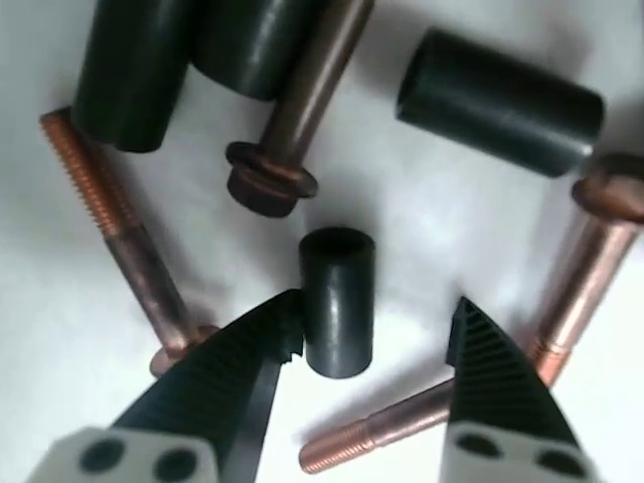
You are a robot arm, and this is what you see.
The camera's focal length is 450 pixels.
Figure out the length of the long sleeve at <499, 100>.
0.042 metres
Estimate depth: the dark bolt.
0.098 metres
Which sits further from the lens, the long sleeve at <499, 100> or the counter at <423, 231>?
the counter
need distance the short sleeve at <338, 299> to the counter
0.030 metres
